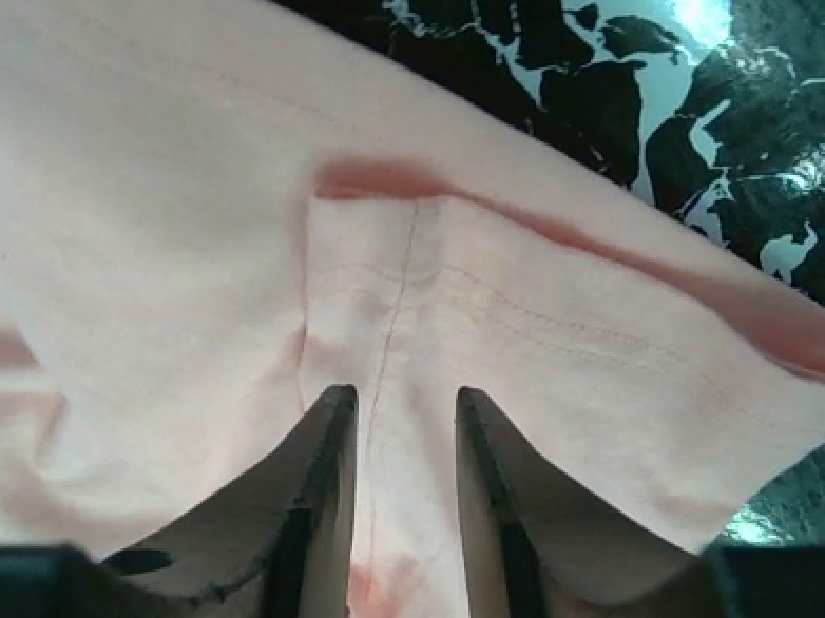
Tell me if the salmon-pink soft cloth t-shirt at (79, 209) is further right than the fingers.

no

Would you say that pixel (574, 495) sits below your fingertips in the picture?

Yes.

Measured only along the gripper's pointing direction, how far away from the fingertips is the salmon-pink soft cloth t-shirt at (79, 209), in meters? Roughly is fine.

Still 0.04 meters.

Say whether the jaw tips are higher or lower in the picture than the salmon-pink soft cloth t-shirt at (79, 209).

In the picture, the jaw tips appear lower than the salmon-pink soft cloth t-shirt at (79, 209).

